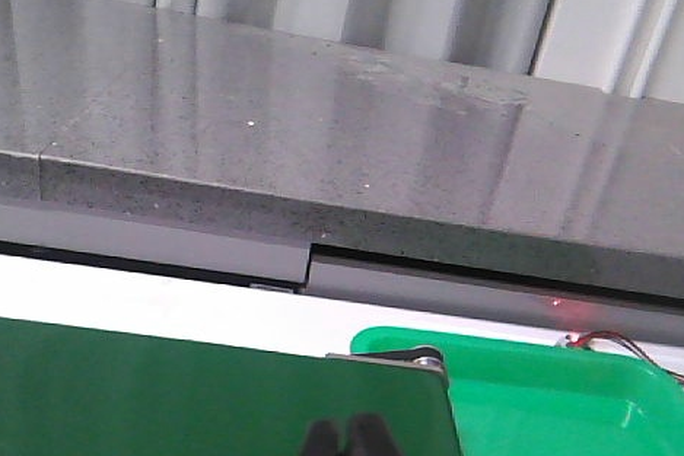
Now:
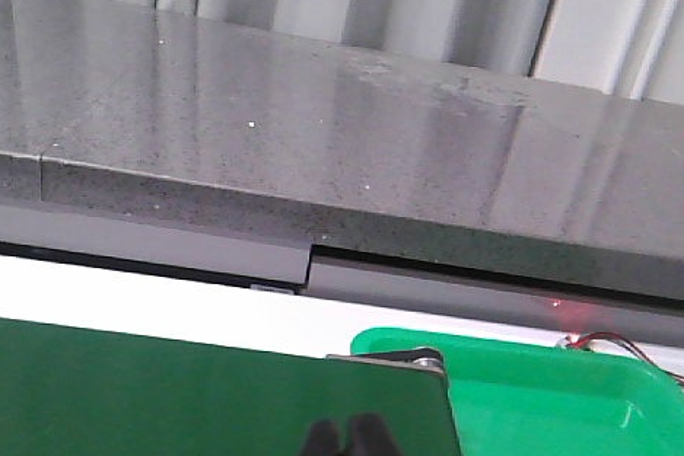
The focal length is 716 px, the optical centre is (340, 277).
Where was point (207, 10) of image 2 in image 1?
[207, 9]
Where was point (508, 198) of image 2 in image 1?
[508, 197]
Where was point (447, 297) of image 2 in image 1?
[447, 296]
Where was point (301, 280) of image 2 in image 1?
[301, 279]
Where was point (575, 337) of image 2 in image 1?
[575, 336]
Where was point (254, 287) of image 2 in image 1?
[254, 286]
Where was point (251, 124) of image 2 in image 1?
[251, 123]
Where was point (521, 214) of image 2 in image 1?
[521, 213]
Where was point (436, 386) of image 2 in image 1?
[437, 386]
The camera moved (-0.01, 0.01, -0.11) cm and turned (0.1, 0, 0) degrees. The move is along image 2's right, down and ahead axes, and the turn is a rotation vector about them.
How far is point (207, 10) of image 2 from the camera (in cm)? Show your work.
In image 1: (207, 9)
Lens distortion: small
Corrected for the turn = (207, 9) rotated by (-0.1, 0, 0) degrees = (207, 10)
Disparity in x = 207 - 207 = 0 px, too small to triangulate
Depth ≈ 106.3 cm
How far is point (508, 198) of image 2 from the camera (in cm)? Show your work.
In image 1: (508, 197)
Lens distortion: small
Corrected for the turn = (508, 197) rotated by (-0.1, 0, 0) degrees = (508, 198)
Disparity in x = 508 - 508 = 0 px, too small to triangulate
Depth ≈ 67.2 cm
